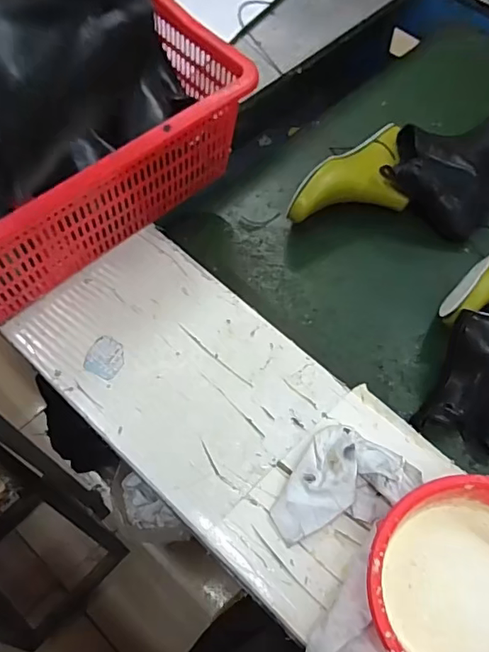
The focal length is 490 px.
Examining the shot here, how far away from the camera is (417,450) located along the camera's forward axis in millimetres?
513

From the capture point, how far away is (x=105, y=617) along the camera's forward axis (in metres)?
1.11

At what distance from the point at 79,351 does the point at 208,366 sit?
0.510 feet

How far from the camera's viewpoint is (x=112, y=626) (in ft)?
3.61

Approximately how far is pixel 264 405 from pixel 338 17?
0.76m

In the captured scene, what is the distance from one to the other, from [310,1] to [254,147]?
0.963ft

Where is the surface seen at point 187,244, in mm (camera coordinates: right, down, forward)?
(-80, -110, 737)

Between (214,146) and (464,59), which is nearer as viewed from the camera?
(214,146)

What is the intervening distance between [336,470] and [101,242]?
399 millimetres

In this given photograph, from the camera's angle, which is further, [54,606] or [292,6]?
[54,606]

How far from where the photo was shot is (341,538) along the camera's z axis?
0.47 metres

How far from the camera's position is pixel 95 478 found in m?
1.25

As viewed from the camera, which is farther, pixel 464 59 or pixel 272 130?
pixel 272 130

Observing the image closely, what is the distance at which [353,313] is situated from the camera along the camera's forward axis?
66.6 cm

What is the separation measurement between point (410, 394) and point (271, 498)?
225 millimetres

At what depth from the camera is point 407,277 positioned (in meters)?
0.68

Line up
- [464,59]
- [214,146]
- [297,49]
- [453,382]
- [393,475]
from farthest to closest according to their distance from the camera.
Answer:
[464,59] > [297,49] > [214,146] > [453,382] > [393,475]

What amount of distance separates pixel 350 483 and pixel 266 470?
0.09 m

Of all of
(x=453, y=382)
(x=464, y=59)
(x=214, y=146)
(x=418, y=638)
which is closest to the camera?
(x=418, y=638)

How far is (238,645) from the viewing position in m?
0.49

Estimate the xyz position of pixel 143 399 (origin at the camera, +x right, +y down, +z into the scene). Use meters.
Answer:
(-0.115, 0.087, 0.565)

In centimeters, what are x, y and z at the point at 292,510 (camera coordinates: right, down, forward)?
(4.9, 19.1, 48.2)

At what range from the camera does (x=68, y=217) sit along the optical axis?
569 millimetres
